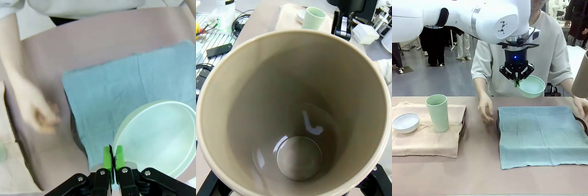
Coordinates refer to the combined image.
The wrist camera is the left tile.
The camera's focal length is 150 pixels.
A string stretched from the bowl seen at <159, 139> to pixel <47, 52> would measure 338 millimetres.
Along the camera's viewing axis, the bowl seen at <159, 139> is 168 millimetres out.
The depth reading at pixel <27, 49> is 360 millimetres.
